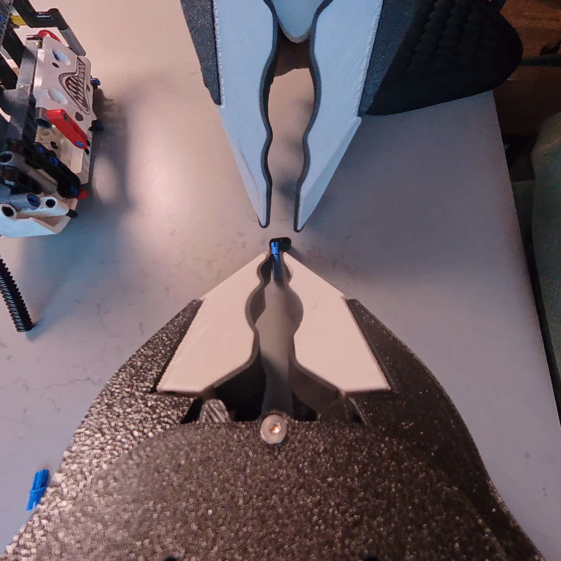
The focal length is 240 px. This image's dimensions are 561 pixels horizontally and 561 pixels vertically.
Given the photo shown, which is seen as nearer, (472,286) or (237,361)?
(237,361)

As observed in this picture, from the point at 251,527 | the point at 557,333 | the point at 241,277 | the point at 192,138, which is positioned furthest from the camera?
the point at 192,138

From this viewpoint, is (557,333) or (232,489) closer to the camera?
(232,489)

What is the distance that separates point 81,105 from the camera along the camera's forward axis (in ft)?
0.507

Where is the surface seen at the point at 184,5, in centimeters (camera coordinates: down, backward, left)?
(-11.1, -9.5, 3.9)

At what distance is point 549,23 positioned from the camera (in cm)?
132.9

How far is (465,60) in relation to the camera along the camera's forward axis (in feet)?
0.640

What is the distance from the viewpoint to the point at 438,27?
204 mm

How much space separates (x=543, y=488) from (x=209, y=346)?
0.200 metres

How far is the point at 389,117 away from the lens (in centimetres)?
20.2

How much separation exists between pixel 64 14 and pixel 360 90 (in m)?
0.315

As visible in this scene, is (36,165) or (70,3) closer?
(36,165)

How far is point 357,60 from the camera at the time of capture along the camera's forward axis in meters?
0.100

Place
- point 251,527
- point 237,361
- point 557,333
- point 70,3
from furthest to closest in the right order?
point 70,3 → point 557,333 → point 237,361 → point 251,527

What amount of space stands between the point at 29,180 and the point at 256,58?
0.419 feet

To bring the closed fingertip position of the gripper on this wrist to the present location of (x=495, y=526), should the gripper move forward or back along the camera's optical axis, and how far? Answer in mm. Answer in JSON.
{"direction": "back", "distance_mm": 110}

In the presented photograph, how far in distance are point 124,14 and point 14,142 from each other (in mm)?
216

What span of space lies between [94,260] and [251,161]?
12.6 cm

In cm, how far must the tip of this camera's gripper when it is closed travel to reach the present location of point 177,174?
10.7

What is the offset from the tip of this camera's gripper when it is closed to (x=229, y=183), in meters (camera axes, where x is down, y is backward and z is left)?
(-0.059, -0.027, 0.039)

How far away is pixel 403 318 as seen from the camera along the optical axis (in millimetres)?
155

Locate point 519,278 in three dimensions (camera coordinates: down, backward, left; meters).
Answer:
(-0.001, -0.164, -0.167)

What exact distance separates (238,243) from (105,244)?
91mm

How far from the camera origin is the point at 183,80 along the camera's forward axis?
206 mm

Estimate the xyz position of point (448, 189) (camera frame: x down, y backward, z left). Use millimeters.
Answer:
(-71, -184, -131)

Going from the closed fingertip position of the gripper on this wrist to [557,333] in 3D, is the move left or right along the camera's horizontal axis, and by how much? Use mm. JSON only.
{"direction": "right", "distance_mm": 167}

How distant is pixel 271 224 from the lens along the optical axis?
0.171 meters
